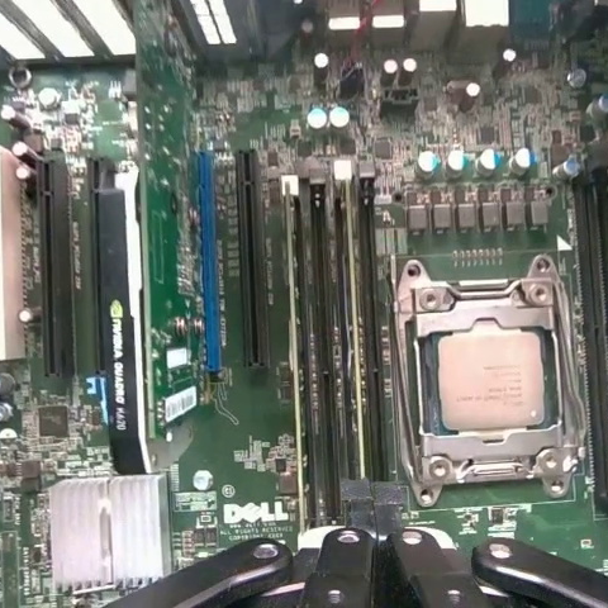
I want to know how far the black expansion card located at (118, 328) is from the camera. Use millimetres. Along the camera's viewing axis, the black expansion card located at (118, 328) is 142mm out.
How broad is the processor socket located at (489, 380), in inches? The span of the processor socket located at (489, 380) from edge to edge is 1.7in.
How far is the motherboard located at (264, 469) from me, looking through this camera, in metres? The motherboard located at (264, 469) has a depth from the camera of 0.210m.
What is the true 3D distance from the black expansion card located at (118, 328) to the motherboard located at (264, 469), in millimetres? The straight-line distance between the black expansion card located at (118, 328) and the motherboard located at (264, 469) is 97mm.
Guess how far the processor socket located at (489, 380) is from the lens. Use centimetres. Looking through the camera, the processor socket located at (489, 380) is about 20.6cm away.
